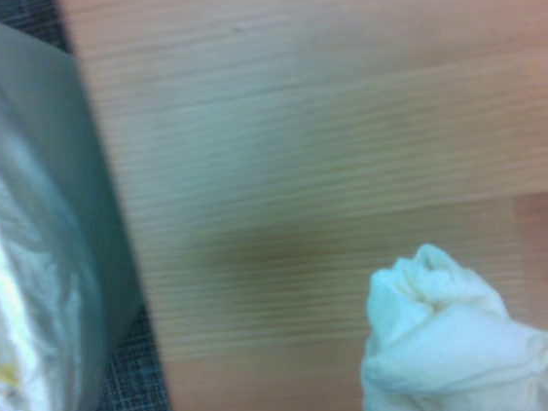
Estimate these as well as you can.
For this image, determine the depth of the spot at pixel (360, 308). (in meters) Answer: 0.210 meters.
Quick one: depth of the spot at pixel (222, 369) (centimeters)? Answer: 21.8 centimeters.
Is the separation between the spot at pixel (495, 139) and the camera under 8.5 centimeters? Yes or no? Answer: No.
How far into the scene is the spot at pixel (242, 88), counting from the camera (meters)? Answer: 0.198 meters.
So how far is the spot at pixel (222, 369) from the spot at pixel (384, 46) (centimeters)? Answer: 12.9 centimeters.
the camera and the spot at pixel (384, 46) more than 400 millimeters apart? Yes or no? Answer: No.
